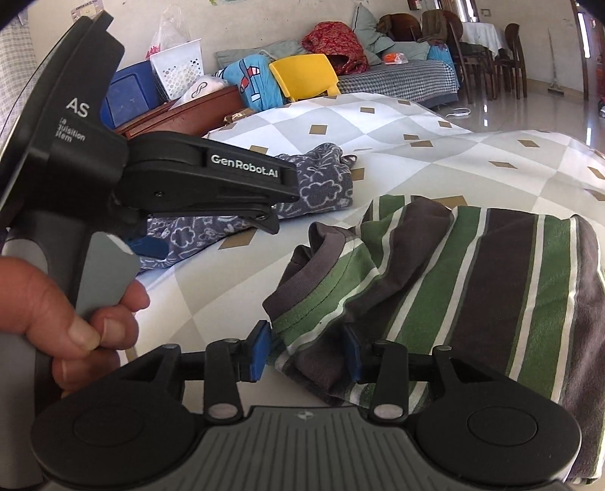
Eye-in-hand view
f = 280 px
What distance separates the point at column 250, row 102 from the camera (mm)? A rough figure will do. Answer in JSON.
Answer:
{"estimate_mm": 884}
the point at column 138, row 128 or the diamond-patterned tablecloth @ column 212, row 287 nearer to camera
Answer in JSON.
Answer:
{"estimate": "diamond-patterned tablecloth @ column 212, row 287"}
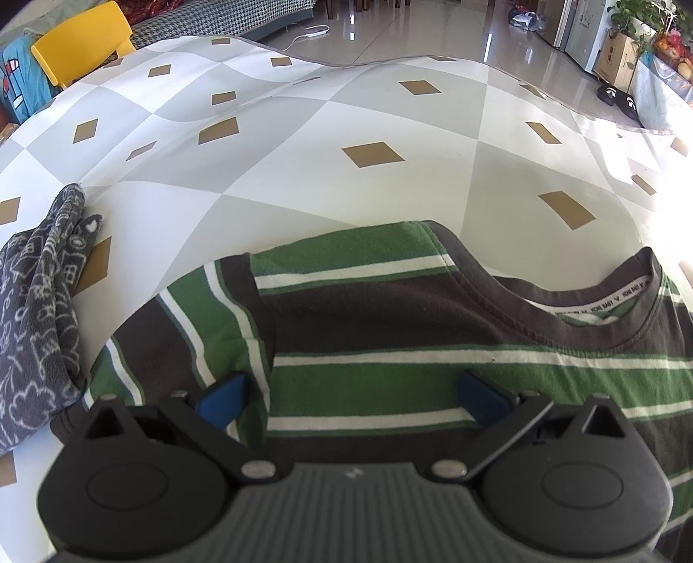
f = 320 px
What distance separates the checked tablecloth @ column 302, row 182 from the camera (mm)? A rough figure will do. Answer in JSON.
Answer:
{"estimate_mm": 228}
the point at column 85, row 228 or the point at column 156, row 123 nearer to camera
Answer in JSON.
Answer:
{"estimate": "point at column 85, row 228"}
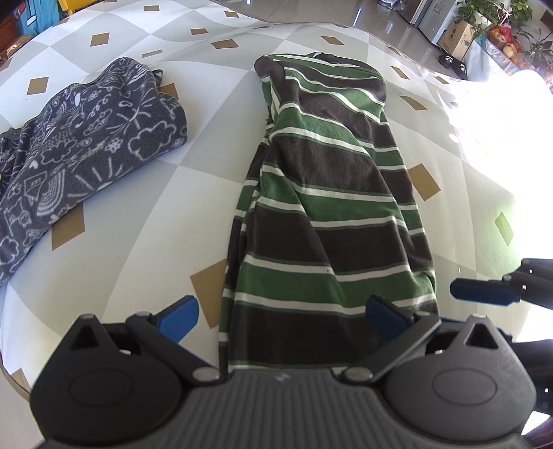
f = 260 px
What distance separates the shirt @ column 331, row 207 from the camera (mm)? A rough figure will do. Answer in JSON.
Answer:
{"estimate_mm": 221}
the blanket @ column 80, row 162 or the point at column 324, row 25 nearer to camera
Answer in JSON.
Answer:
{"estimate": "blanket @ column 80, row 162"}
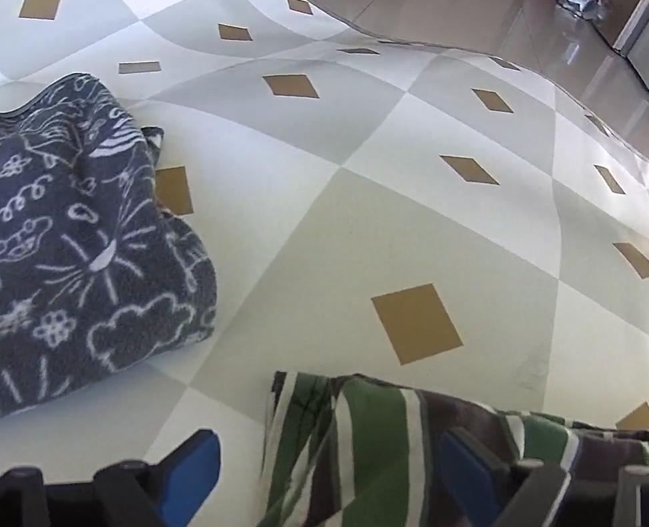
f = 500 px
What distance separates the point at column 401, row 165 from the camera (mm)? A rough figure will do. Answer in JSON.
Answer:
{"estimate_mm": 372}
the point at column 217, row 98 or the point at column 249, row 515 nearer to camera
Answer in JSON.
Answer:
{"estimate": "point at column 249, row 515"}
